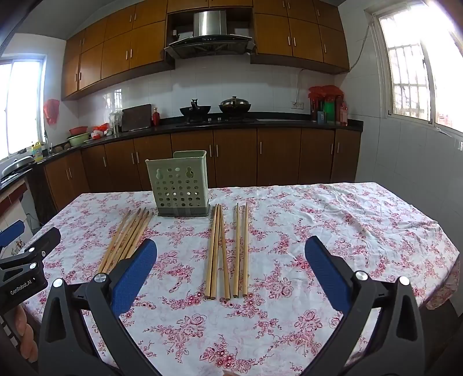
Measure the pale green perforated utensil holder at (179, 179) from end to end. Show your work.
Real span ~ 15.3 cm
Endpoints: (175, 152), (179, 216)
Span in pixels = sqrt((179 - 175)**2 + (216 - 152)**2) = 64 px
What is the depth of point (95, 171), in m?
1.52
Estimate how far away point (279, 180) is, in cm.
163.6
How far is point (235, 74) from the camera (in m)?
1.73
